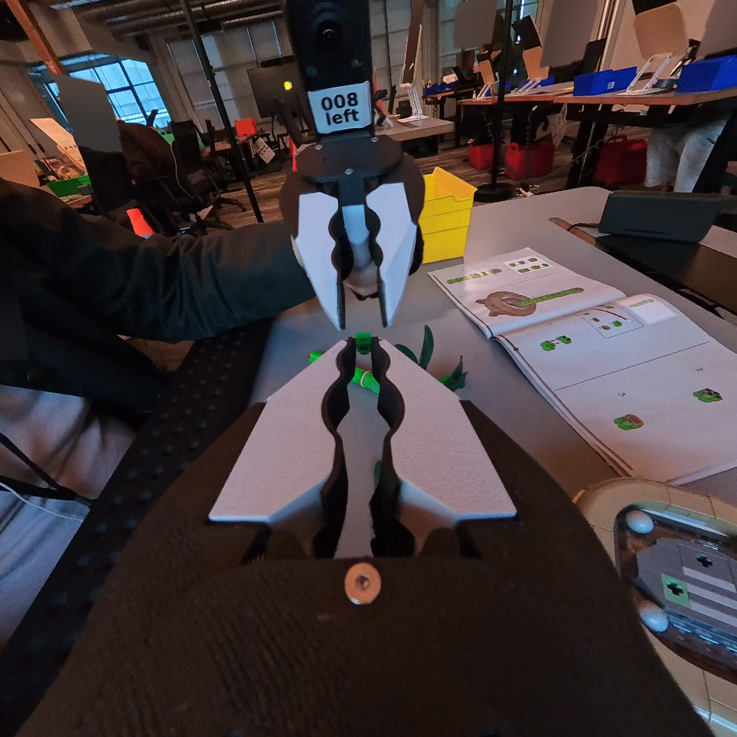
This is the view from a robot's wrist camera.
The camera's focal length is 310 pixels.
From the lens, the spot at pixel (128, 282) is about 13.7 inches away.
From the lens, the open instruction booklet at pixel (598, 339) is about 12.1 inches away.
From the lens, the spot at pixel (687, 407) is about 9.8 inches away.
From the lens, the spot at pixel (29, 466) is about 10.2 inches away.
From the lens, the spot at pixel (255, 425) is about 3.4 inches away.
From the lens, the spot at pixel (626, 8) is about 182.7 inches away.
